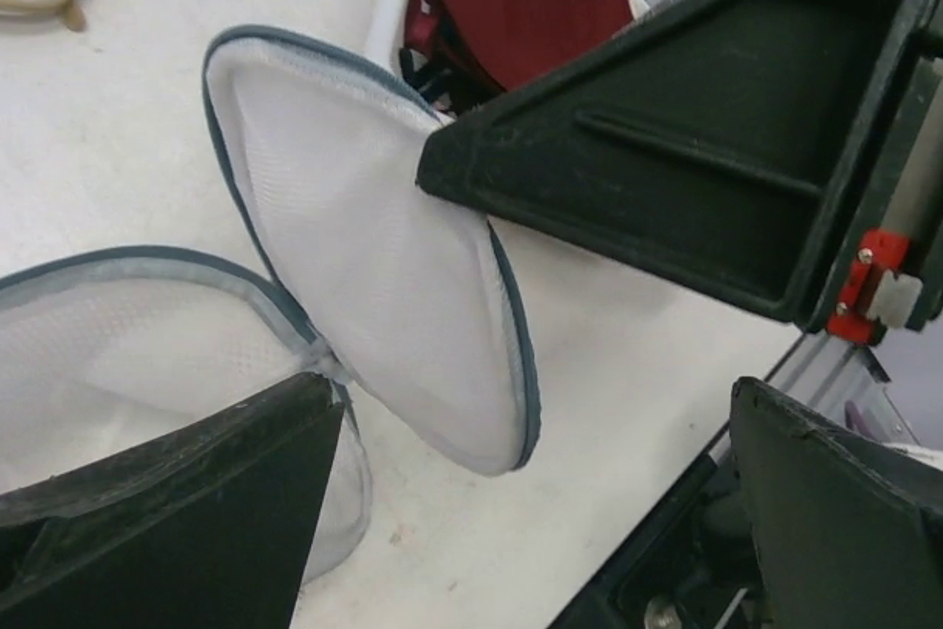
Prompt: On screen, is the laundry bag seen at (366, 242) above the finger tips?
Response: Yes.

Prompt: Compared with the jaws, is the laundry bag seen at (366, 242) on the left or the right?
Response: Left for the laundry bag seen at (366, 242).

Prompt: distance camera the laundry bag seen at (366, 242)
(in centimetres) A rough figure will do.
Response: 16 centimeters or so.

